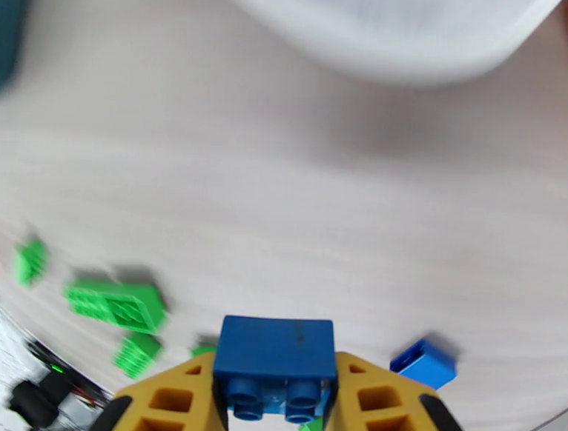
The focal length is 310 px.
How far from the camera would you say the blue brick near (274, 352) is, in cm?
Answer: 7.4 cm
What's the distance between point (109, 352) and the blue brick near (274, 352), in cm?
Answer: 31.0 cm
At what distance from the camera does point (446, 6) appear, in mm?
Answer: 101 mm
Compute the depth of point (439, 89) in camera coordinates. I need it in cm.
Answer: 12.2 cm
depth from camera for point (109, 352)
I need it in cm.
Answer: 28.4 cm
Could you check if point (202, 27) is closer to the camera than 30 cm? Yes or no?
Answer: Yes
